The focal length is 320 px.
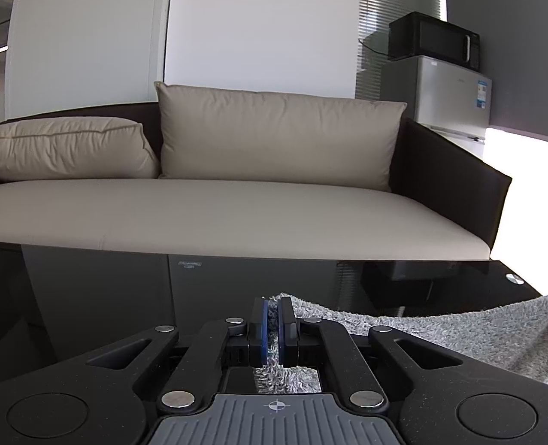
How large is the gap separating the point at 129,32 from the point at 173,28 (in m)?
0.219

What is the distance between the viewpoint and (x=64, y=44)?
120.7 cm

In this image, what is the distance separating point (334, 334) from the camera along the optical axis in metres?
0.096

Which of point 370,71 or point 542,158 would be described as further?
point 370,71

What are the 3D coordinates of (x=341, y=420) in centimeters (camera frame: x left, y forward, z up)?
(-1.3, 5.4, -3.9)

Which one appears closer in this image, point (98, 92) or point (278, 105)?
point (278, 105)

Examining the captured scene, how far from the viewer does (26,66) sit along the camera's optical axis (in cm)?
120.3

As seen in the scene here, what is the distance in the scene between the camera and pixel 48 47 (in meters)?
1.193

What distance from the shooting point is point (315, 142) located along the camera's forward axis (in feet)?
3.797

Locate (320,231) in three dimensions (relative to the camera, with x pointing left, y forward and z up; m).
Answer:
(-0.107, 0.745, -0.022)

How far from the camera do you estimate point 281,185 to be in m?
1.124

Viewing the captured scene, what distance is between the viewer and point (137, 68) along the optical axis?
1.311m

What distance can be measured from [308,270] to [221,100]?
872 mm

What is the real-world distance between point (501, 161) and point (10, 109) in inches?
104.12

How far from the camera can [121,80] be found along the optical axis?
131.9 centimetres

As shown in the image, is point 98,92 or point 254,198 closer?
point 254,198

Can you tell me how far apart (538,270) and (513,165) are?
0.527 metres

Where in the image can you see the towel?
(481,336)
